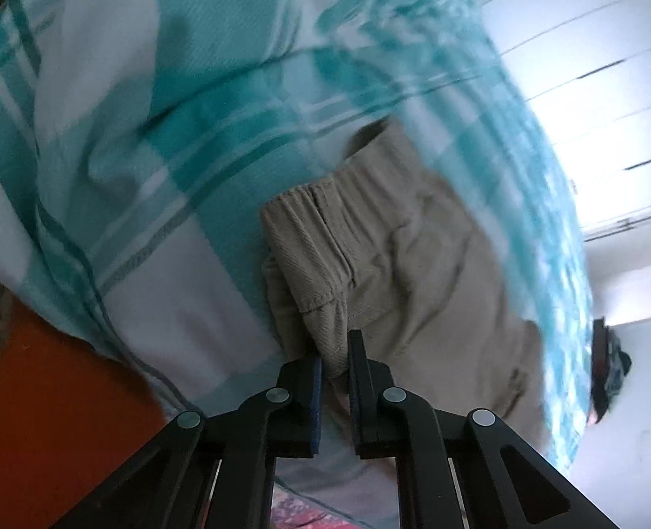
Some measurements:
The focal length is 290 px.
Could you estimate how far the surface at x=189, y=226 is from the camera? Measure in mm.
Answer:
It's 114 millimetres away.
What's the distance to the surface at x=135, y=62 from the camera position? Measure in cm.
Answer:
7.5 centimetres or so.
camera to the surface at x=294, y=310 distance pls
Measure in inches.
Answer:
Maybe 4.9 inches.
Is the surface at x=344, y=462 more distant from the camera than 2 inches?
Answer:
Yep
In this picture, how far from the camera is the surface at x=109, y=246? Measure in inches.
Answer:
3.9 inches, roughly.
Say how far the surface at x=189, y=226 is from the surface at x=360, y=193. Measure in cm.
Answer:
Best guess: 9.0 centimetres.
